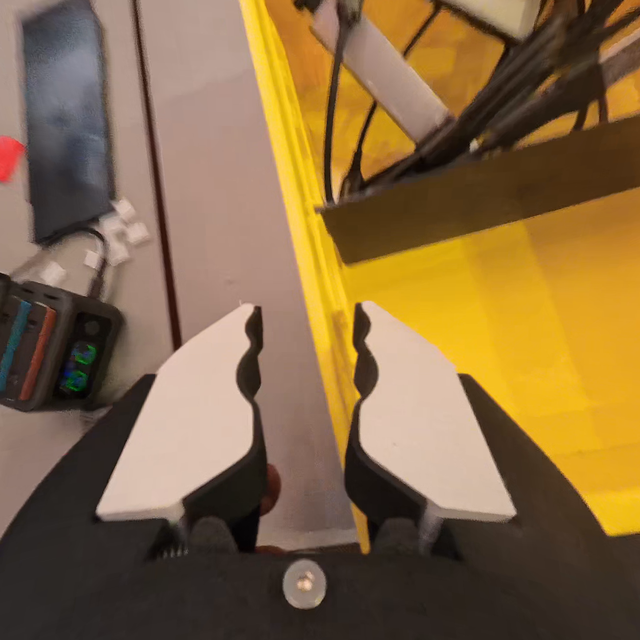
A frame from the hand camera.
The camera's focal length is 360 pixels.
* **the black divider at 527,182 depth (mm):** 168
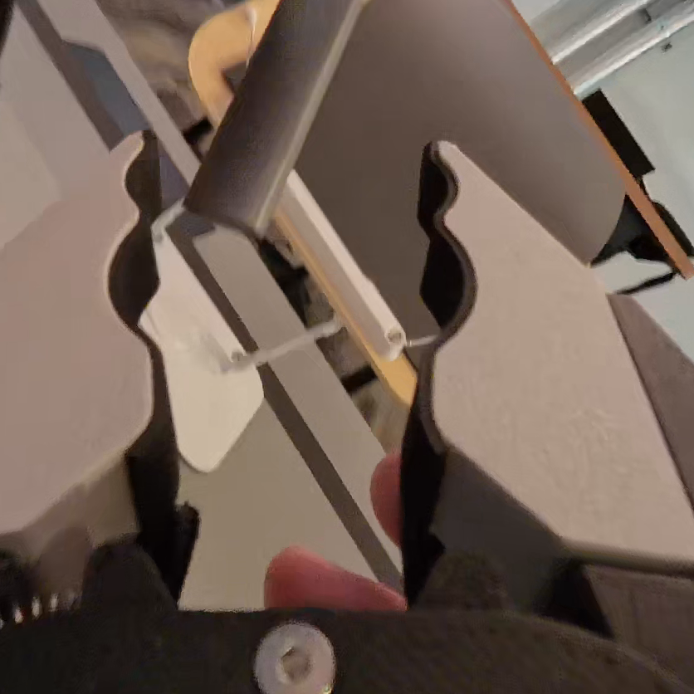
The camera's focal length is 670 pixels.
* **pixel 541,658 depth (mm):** 58
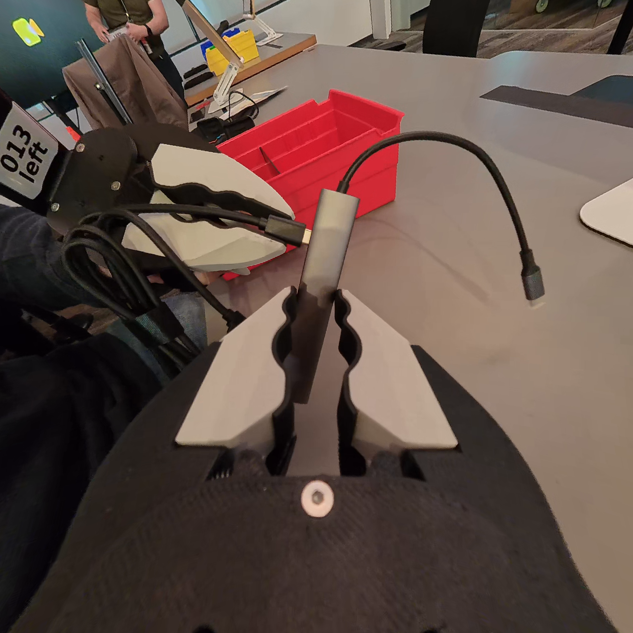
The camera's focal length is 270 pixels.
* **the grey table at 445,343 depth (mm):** 232
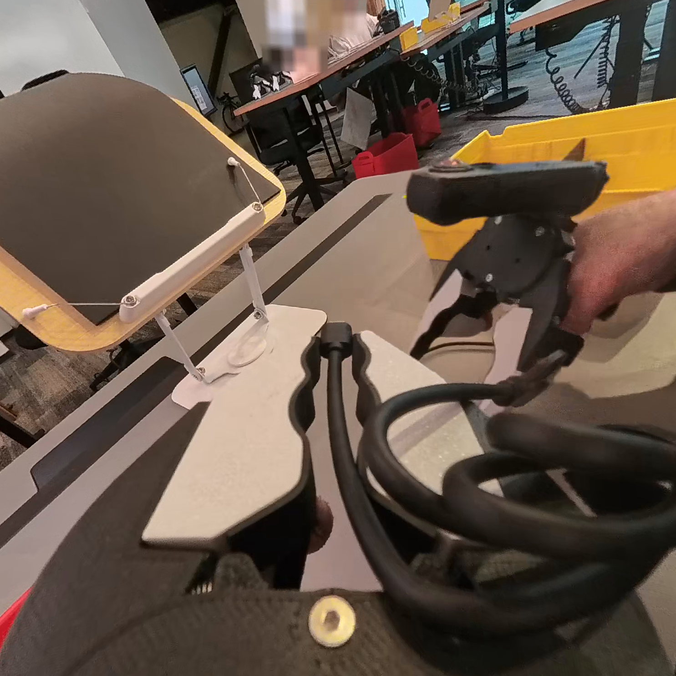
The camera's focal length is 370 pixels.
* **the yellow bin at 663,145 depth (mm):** 462
